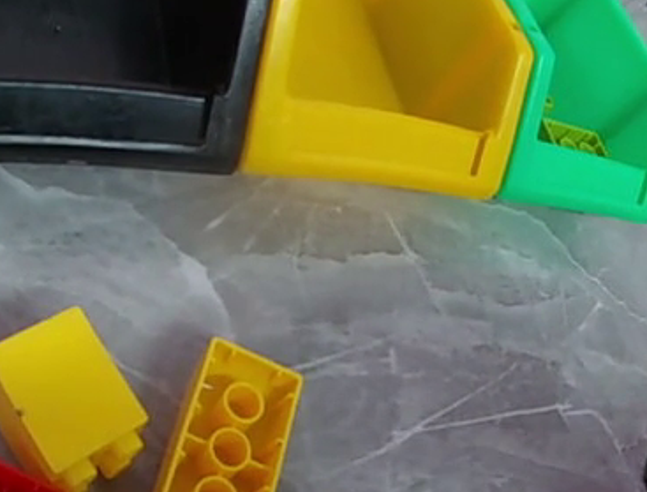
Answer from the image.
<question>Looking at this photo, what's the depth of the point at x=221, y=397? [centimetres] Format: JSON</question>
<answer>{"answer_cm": 21.9}</answer>
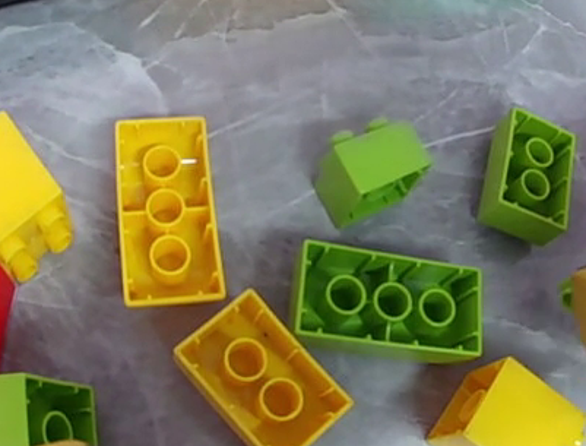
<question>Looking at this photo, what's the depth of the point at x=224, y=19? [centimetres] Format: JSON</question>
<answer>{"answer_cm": 25.6}</answer>
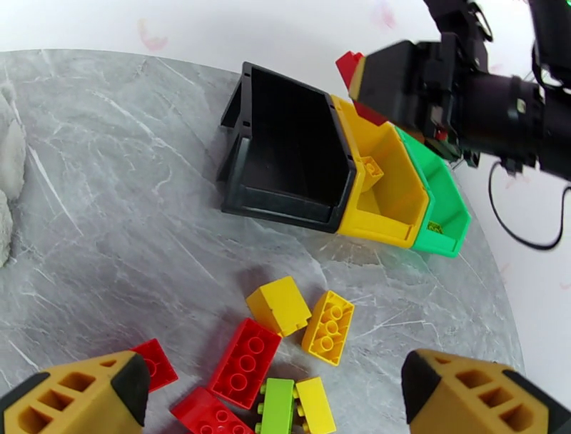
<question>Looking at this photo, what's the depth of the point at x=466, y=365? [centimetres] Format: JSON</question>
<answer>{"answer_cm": 7.0}</answer>
